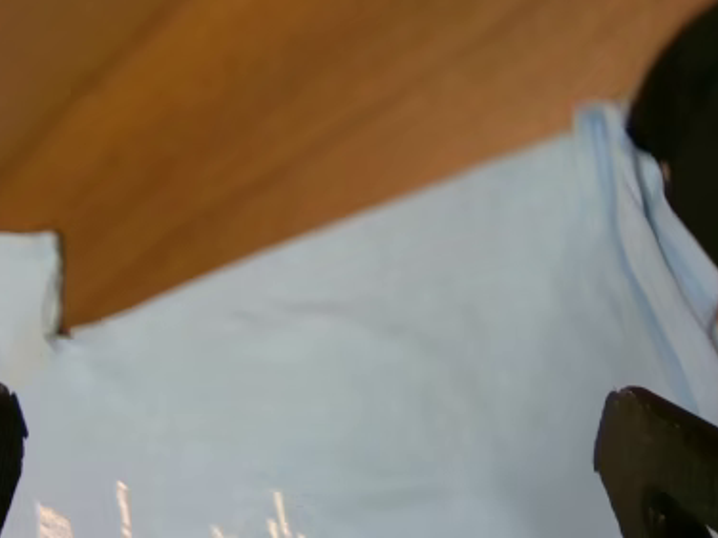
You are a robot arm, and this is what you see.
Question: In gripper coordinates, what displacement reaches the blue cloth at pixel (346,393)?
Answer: Right by 0.018 m, then down by 0.164 m, then forward by 0.184 m

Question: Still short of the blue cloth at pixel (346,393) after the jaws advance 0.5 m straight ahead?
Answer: No

